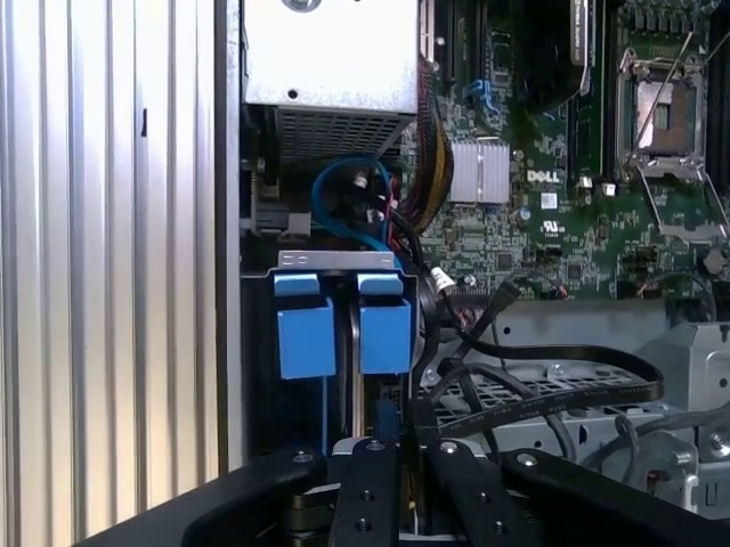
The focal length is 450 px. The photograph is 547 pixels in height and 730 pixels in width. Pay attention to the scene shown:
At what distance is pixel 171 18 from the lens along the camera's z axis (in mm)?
302

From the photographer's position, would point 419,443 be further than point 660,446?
No

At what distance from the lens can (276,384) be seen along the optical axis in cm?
31.0

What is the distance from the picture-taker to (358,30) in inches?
6.27

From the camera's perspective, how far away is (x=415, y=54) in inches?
6.48

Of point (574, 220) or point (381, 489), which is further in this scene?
point (574, 220)

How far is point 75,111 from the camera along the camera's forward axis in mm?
292

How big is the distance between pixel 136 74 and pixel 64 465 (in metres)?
0.27

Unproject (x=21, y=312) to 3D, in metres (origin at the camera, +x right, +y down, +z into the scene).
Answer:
(-0.222, 0.022, 0.287)

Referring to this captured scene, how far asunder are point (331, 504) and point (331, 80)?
134 mm

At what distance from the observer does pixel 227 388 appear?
0.15m

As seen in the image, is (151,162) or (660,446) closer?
(660,446)

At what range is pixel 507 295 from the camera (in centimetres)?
30.4

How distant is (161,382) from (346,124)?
0.748ft

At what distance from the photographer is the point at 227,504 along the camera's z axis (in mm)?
90

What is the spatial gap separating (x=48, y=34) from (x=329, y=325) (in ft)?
0.93

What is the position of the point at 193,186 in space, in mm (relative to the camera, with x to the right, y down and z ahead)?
(-118, -63, 308)

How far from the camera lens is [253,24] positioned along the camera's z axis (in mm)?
152

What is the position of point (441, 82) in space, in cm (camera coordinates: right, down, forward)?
(5.3, -13.6, 31.2)

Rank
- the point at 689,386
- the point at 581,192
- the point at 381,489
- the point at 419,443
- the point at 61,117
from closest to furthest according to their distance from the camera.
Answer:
1. the point at 381,489
2. the point at 419,443
3. the point at 689,386
4. the point at 61,117
5. the point at 581,192

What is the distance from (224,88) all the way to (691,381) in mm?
297

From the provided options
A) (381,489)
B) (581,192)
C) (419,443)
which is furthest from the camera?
(581,192)

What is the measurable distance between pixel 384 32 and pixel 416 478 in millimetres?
148
